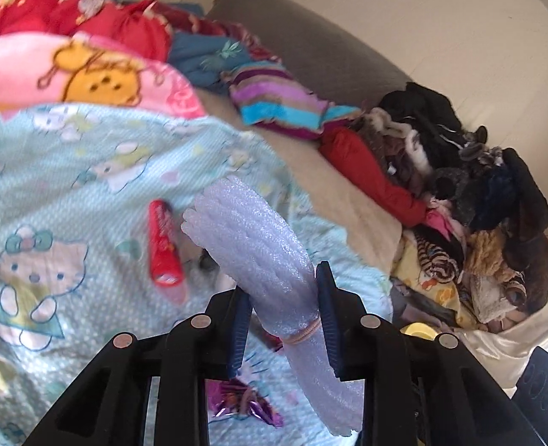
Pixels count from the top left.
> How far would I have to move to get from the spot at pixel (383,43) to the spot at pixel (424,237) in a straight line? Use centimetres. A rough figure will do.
138 cm
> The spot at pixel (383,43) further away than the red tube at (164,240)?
yes
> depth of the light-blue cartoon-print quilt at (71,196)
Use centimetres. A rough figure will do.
21 cm
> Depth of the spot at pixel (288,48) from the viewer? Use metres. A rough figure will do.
1.45 m
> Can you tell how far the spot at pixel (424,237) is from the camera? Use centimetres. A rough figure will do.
96 cm
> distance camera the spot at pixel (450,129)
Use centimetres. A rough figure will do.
96 cm
